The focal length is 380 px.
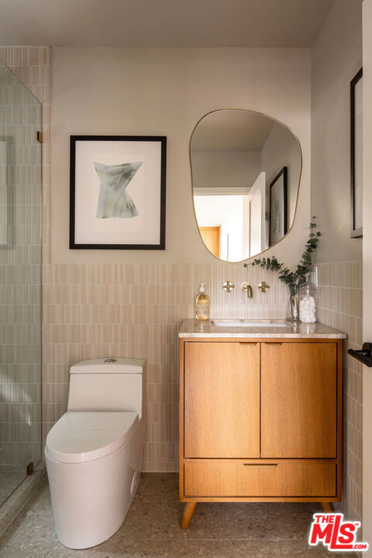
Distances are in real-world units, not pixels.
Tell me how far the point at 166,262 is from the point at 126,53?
1.21 m

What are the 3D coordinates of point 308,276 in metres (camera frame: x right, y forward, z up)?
(0.69, 2.18, 0.02)

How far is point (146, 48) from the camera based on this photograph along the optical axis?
7.16 feet

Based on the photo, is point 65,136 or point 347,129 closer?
point 347,129

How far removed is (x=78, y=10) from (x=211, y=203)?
3.78ft

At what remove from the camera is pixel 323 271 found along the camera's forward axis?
1.99 metres

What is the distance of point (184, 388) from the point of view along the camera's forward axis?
5.60ft

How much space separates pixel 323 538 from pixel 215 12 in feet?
8.11

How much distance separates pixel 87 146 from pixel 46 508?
6.22ft

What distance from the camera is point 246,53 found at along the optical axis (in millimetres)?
2180

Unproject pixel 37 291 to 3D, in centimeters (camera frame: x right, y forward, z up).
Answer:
(-84, 217, -7)

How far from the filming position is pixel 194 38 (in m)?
2.10

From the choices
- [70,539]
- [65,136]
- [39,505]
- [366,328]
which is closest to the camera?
[366,328]

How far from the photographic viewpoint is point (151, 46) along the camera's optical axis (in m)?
2.17

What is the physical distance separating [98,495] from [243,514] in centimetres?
72

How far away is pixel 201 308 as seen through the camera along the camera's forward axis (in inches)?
83.4

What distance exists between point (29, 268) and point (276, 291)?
137cm

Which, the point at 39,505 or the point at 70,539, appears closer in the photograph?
the point at 70,539

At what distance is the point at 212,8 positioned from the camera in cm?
187

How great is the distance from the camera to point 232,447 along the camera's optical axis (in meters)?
1.69

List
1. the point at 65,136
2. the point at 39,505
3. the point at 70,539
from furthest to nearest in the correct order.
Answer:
1. the point at 65,136
2. the point at 39,505
3. the point at 70,539

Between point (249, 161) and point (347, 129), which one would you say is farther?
point (249, 161)

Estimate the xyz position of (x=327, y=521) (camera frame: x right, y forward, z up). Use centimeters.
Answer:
(63, 172, -109)
